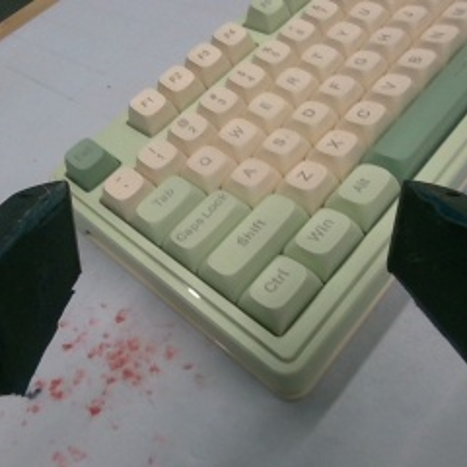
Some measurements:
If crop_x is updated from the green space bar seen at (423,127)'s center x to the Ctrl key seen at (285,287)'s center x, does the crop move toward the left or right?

left

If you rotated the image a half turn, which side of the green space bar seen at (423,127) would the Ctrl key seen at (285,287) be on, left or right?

right

